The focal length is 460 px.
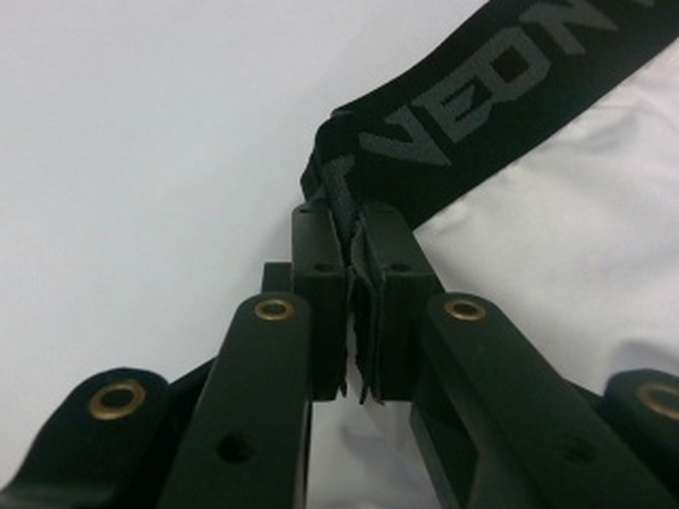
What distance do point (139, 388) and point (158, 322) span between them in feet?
0.294

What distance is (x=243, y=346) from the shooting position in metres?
0.066

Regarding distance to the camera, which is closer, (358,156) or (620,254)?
(358,156)

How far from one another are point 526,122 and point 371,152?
57mm

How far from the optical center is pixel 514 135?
0.451 ft

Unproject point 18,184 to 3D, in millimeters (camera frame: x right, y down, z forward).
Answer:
(-127, -28, 173)

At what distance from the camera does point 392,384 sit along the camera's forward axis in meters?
0.083

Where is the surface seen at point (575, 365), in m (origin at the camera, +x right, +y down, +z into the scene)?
(0.063, 0.030, 0.128)

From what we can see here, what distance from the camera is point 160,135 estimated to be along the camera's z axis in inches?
6.91

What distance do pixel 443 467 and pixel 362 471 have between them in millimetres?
59

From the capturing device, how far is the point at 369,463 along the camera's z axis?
0.121m

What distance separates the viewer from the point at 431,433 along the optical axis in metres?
0.074

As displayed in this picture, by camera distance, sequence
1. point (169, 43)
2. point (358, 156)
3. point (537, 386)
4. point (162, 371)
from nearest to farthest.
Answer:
point (537, 386), point (358, 156), point (162, 371), point (169, 43)

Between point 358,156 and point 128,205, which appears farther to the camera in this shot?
point 128,205

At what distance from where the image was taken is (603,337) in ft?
0.426

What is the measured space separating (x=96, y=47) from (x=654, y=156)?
0.735ft

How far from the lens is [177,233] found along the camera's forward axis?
0.156 m
